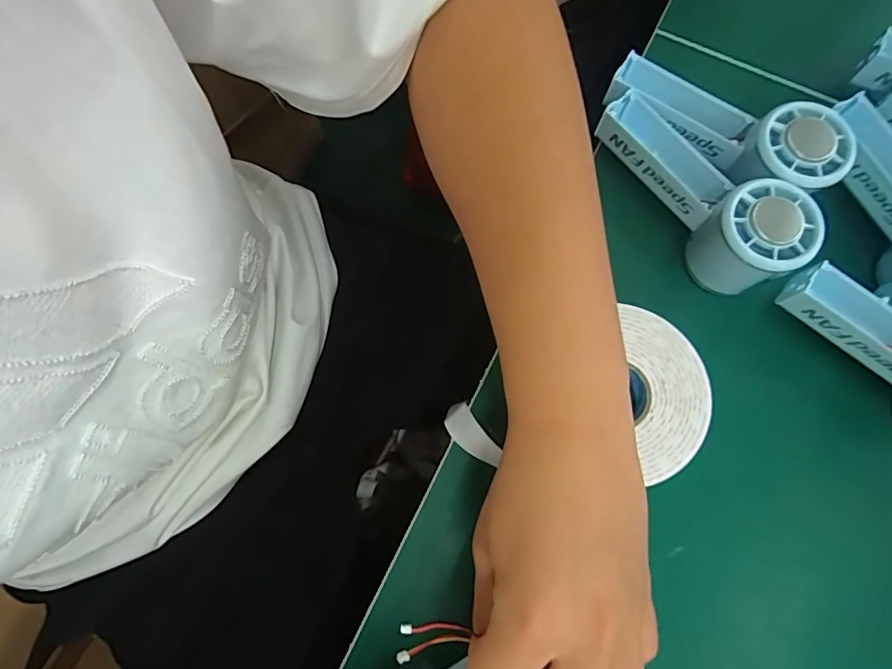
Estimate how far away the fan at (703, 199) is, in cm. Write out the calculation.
Opposite edges: (595, 131), (813, 259)
Physical span ≈ 16.1 cm
Span in the image = sqrt((813 - 595)^2 + (259 - 131)^2) = 253 px
Focal length ≈ 500 px
Distance from the camera = focal length * physical span / span in the image = 500 * 16.1 / 253 = 31.8 cm
